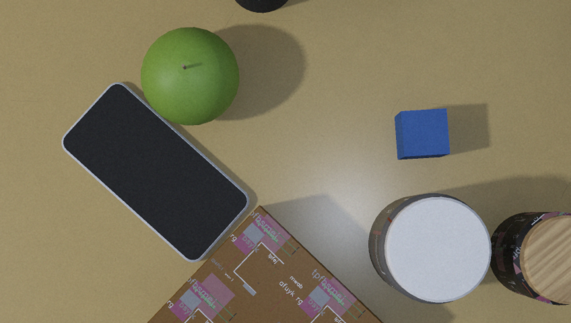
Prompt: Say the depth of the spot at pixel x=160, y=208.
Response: It's roughly 66.0 cm from the lens.

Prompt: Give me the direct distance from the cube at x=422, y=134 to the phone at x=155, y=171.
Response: Best guess: 22.7 cm.

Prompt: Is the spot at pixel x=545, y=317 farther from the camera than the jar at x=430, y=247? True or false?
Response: True

